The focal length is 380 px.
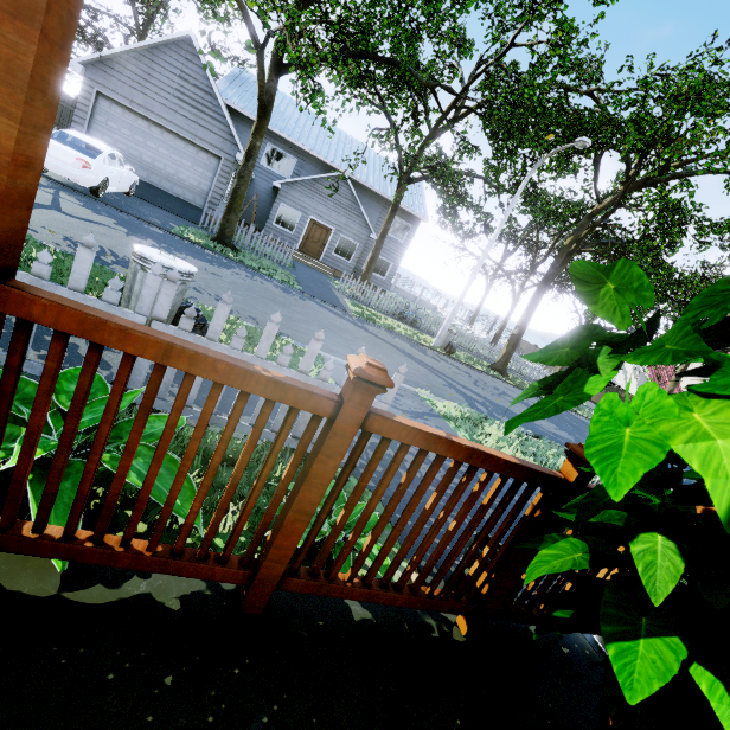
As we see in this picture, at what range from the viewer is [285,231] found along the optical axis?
23.4 meters

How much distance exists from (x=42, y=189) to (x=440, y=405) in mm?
10971

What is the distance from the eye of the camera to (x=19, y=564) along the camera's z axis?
127 cm

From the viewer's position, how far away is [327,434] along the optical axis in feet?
4.17

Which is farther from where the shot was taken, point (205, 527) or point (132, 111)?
point (132, 111)

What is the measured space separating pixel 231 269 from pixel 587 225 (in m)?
15.2

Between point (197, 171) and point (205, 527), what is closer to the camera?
point (205, 527)

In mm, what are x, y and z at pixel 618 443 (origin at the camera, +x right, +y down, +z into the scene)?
(577, 179, 858)

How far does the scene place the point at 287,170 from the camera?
979 inches

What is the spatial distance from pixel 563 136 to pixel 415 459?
1857 centimetres

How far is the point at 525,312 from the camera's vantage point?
18069 mm

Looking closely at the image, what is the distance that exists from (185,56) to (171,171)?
4419 millimetres

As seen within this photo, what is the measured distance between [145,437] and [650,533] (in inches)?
84.9

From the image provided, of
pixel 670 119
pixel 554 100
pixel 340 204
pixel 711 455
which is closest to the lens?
pixel 711 455

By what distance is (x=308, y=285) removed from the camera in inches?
621

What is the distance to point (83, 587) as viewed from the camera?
1.29 metres

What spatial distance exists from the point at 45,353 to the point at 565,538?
12.9 ft

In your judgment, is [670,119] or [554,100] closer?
[670,119]

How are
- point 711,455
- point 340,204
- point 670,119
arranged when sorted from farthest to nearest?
point 340,204
point 670,119
point 711,455

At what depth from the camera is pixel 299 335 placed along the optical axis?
8063mm

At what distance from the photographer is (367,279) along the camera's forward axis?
2048 centimetres

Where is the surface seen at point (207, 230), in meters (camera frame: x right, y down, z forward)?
(-6.81, -5.83, 16.51)

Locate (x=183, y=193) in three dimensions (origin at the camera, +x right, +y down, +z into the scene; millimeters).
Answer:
(-8274, -7792, 17330)
